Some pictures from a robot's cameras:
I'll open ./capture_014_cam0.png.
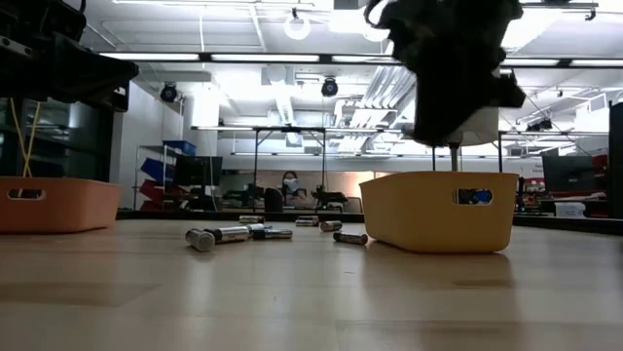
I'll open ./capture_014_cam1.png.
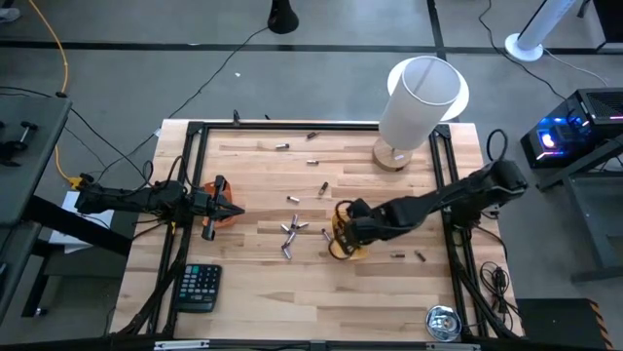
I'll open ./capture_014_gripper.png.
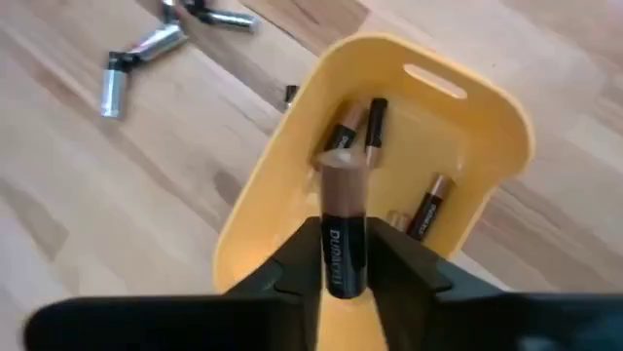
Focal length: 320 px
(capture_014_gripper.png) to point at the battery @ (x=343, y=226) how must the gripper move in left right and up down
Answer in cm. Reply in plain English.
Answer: The horizontal and vertical correction to target the battery @ (x=343, y=226) is 0.4 centimetres to the left and 1.3 centimetres up.
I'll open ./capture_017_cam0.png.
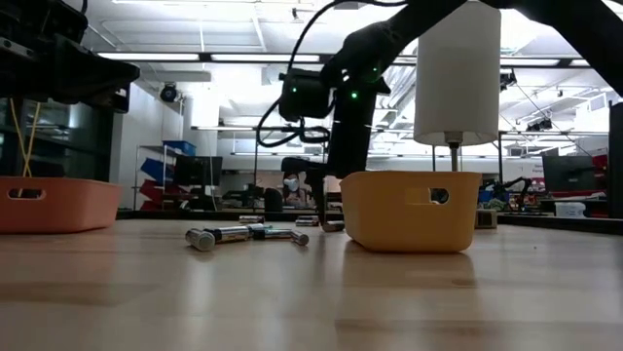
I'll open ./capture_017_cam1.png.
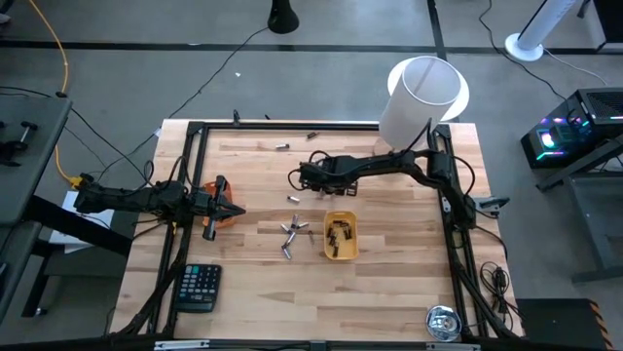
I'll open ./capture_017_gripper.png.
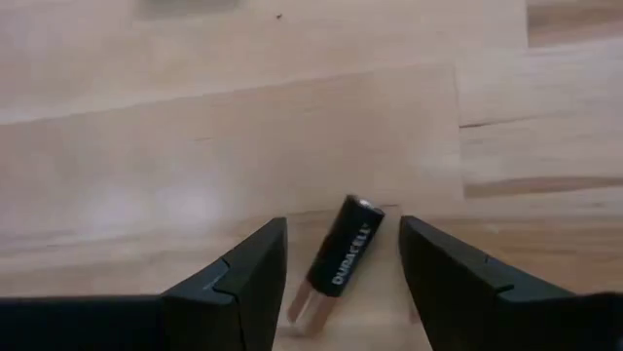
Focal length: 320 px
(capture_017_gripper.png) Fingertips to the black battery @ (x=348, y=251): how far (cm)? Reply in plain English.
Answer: The separation between the fingertips and the black battery @ (x=348, y=251) measures 0.8 centimetres.
